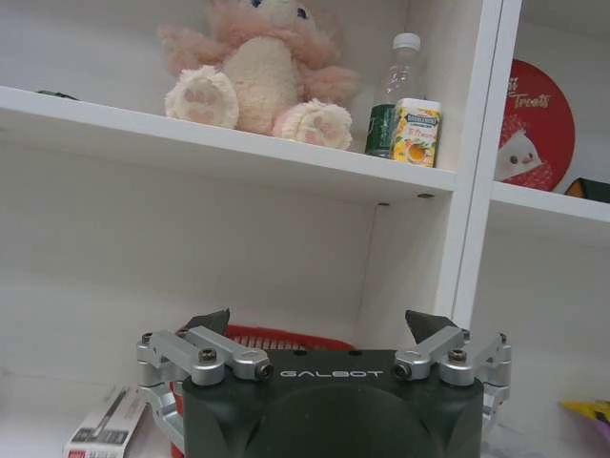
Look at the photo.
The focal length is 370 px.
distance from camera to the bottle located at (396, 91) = 441 millimetres
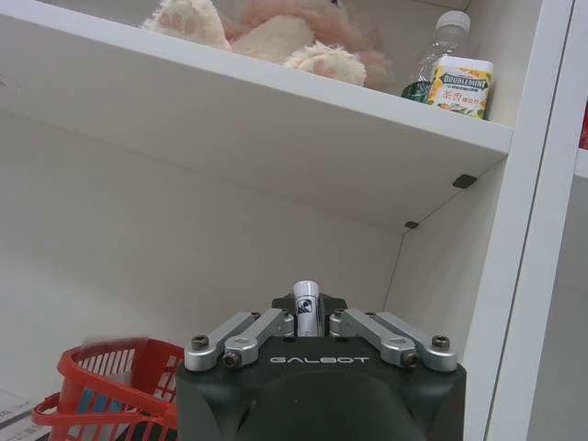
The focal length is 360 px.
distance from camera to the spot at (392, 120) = 220 millimetres
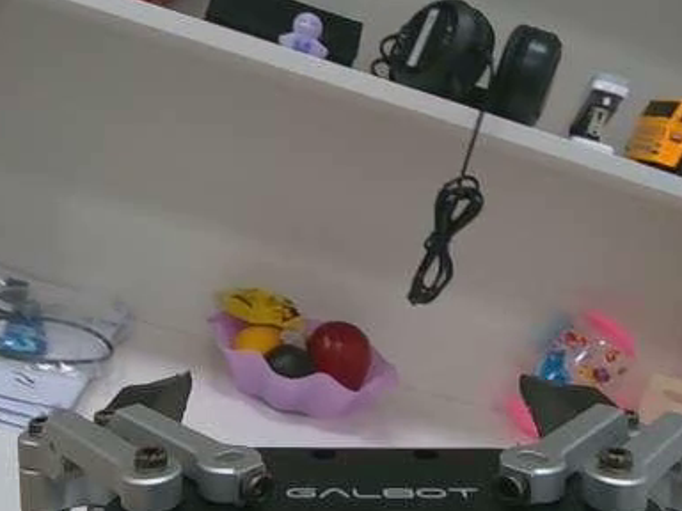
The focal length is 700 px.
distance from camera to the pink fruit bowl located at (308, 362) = 738 millimetres
